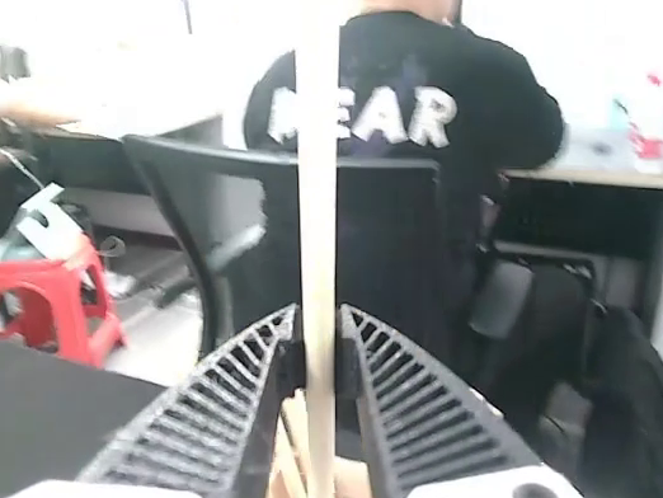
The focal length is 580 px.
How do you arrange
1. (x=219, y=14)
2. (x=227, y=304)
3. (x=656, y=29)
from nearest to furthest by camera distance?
(x=227, y=304) < (x=656, y=29) < (x=219, y=14)

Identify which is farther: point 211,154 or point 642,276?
point 642,276

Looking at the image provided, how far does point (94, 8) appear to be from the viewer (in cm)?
202.0

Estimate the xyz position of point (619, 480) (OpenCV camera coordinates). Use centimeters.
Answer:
(52.0, 41.8, 104.9)

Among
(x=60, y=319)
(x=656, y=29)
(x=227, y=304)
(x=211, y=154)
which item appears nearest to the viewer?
(x=211, y=154)

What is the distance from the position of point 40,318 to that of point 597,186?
5.047 feet

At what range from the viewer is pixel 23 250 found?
1.634m

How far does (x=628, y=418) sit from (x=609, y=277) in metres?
0.431

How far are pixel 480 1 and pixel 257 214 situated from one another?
107.2 centimetres

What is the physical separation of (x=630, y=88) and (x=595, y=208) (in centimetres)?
33.2

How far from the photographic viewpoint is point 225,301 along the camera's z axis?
2.763ft

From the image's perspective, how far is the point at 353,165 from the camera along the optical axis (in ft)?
2.075

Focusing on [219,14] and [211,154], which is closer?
[211,154]

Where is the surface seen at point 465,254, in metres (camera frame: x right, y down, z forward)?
(0.190, 0.008, 0.813)

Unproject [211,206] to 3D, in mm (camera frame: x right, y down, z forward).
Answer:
(-155, -55, 749)

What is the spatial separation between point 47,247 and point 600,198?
144.0 cm

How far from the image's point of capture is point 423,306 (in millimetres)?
740

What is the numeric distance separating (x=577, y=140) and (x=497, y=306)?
0.707 meters

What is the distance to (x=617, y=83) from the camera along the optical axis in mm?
1394

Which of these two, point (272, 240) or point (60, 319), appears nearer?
point (272, 240)

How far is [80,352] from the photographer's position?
5.325 feet

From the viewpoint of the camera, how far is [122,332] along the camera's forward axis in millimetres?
1860

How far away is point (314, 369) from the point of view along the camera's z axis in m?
0.135
